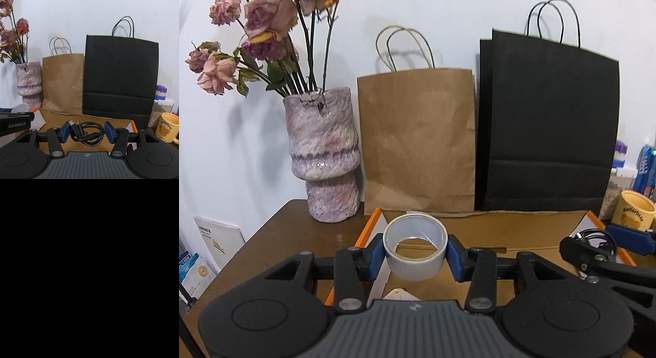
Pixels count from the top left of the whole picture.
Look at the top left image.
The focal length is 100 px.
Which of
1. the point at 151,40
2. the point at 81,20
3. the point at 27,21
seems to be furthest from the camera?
the point at 81,20

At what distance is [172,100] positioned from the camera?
324mm

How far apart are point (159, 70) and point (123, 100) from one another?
0.254 metres

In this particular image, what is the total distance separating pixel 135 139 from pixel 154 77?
0.949 ft

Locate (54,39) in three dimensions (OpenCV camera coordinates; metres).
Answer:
(-0.174, -0.253, 0.446)

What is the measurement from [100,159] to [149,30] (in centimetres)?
52.0

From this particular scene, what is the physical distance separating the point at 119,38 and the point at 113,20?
160mm

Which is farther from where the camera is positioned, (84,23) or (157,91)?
(84,23)

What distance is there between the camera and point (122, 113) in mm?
350

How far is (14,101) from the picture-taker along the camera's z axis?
59.8 centimetres

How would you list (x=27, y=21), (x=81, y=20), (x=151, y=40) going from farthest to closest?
(x=81, y=20) → (x=151, y=40) → (x=27, y=21)

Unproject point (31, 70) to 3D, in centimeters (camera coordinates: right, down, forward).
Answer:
(-25.5, -9.0, 39.5)

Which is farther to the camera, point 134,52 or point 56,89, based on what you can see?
point 56,89

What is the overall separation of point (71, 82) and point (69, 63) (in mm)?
78

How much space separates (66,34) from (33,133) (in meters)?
0.473

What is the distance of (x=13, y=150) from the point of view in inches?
1.73

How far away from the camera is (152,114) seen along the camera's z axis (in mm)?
340

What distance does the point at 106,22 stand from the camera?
38.7cm

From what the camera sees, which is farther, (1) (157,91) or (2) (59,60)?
(2) (59,60)

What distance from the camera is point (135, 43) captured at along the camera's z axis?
0.292 m

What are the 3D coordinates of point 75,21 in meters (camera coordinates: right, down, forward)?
(-0.064, -0.327, 0.408)

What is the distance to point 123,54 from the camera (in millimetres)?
309

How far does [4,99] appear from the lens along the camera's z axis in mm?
624
